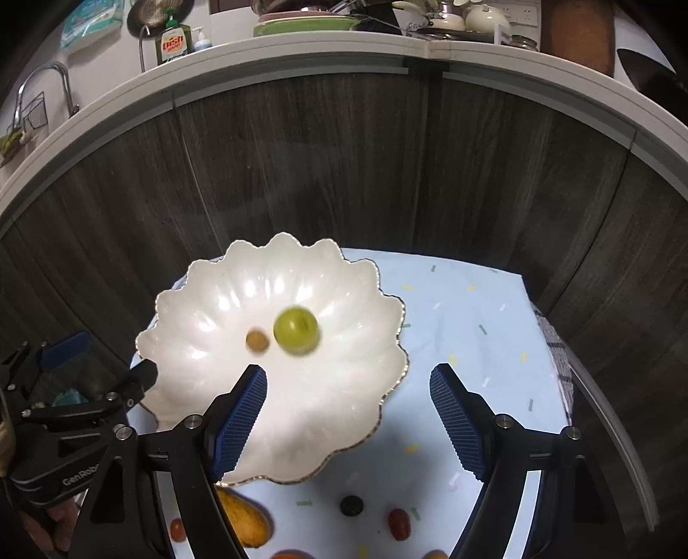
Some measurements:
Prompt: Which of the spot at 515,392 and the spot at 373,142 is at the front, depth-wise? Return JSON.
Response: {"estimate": "spot at 515,392"}

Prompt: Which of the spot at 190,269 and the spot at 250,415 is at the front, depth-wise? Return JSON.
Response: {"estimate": "spot at 250,415"}

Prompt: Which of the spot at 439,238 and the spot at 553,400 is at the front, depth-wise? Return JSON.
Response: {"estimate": "spot at 553,400"}

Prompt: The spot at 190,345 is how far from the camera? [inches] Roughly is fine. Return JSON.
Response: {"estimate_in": 11}

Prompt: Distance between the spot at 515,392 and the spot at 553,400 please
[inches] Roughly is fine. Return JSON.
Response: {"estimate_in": 2}

